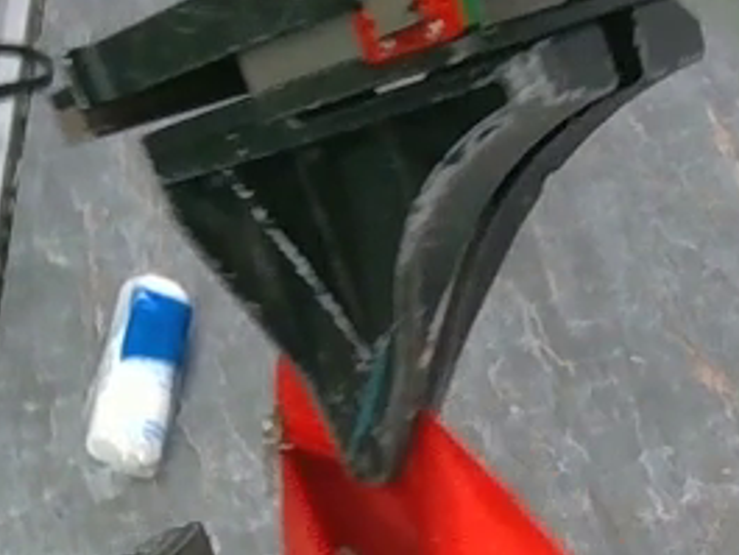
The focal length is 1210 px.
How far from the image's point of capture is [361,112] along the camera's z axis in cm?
20.5

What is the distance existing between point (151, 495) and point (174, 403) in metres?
0.043

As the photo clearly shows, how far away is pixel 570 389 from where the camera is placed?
571 millimetres

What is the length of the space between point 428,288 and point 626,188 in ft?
1.465

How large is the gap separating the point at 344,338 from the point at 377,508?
0.042 metres

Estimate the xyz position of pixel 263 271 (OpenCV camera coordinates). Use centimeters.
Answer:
(-2.0, -0.1, 25.0)

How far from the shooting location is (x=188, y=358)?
56.0cm

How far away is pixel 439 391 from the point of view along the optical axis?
252 mm

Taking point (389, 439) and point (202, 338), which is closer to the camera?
point (389, 439)

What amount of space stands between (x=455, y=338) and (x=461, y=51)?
0.084 m

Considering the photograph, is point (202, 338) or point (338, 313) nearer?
point (338, 313)

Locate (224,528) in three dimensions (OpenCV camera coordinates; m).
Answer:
(-0.060, 0.106, 0.512)

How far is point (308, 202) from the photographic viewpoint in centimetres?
23.8

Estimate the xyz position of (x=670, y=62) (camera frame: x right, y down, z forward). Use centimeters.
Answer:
(5.0, -3.6, 20.0)

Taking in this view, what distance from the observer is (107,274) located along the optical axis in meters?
0.580

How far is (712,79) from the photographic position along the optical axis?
2.333 feet

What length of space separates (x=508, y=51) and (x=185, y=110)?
0.075 m

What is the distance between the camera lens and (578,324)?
594 millimetres

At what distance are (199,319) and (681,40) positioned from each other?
396mm

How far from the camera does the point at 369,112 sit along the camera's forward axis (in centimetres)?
20.4

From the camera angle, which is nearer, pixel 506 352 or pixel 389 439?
pixel 389 439
